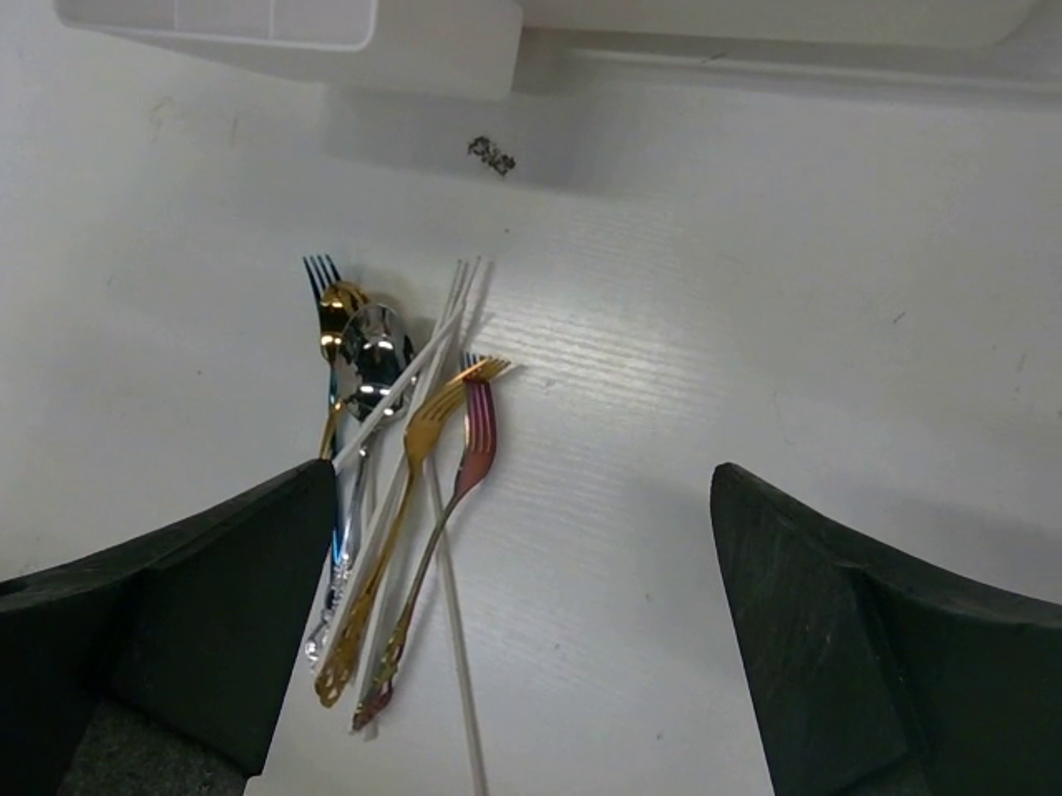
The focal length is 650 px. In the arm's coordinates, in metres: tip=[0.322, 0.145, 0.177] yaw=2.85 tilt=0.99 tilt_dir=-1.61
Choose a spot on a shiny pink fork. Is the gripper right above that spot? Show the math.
Shiny pink fork: pixel (482, 427)
Going straight down, the gripper lands at: (658, 460)
Gap right in the image: about -0.083 m
Gap up in the image: about 0.016 m
Image right, in the arm's axes = (cos(yaw), sin(yaw)) = (cos(2.85), sin(2.85)) = (-0.958, 0.287)
Image up, in the arm's axes = (-sin(yaw), cos(yaw)) = (-0.287, -0.958)
Move = gap right * image right + gap up * image up = -0.083 * (-0.958, 0.287) + 0.016 * (-0.287, -0.958) = (0.075, -0.039) m
Target = tip + move = (0.322, 0.145) + (0.075, -0.039) = (0.397, 0.106) m
Length of the move = sqrt(0.075^2 + (-0.039)^2) = 0.085 m
Lined up (within 0.02 m)? 0.085 >= 0.02, so no
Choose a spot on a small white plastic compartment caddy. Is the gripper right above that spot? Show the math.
Small white plastic compartment caddy: pixel (452, 48)
Going straight down, the gripper lands at: (658, 460)
Gap right in the image: about -0.049 m
Gap up in the image: about 0.145 m
Image right, in the arm's axes = (cos(yaw), sin(yaw)) = (cos(2.85), sin(2.85)) = (-0.958, 0.287)
Image up, in the arm's axes = (-sin(yaw), cos(yaw)) = (-0.287, -0.958)
Move = gap right * image right + gap up * image up = -0.049 * (-0.958, 0.287) + 0.145 * (-0.287, -0.958) = (0.005, -0.153) m
Target = tip + move = (0.322, 0.145) + (0.005, -0.153) = (0.327, -0.008) m
Length of the move = sqrt(0.005^2 + (-0.153)^2) = 0.153 m
Lined up (within 0.02 m)? 0.153 >= 0.02, so no
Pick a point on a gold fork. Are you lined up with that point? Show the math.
Gold fork: pixel (425, 427)
Going straight down, the gripper lands at: (658, 460)
Gap right in the image: about -0.113 m
Gap up in the image: about 0.016 m
Image right, in the arm's axes = (cos(yaw), sin(yaw)) = (cos(2.85), sin(2.85)) = (-0.958, 0.287)
Image up, in the arm's axes = (-sin(yaw), cos(yaw)) = (-0.287, -0.958)
Move = gap right * image right + gap up * image up = -0.113 * (-0.958, 0.287) + 0.016 * (-0.287, -0.958) = (0.104, -0.048) m
Target = tip + move = (0.322, 0.145) + (0.104, -0.048) = (0.426, 0.097) m
Length of the move = sqrt(0.104^2 + (-0.048)^2) = 0.115 m
Lined up (within 0.02 m)? 0.115 >= 0.02, so no
